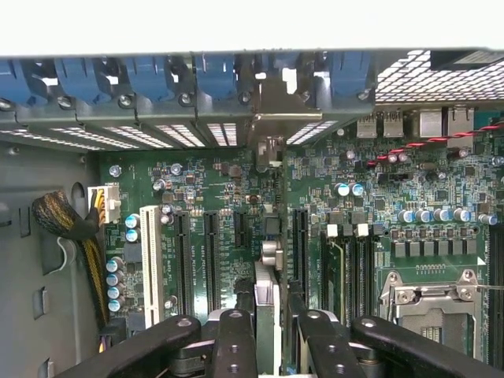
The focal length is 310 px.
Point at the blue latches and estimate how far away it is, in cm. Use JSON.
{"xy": [150, 78], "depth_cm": 9.2}
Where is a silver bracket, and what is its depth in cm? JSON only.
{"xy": [272, 119], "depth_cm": 11.1}
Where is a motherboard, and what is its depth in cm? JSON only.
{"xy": [378, 197], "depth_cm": 21.9}
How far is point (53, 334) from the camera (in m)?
0.167
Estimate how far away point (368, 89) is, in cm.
10.5
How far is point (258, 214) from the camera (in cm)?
21.6
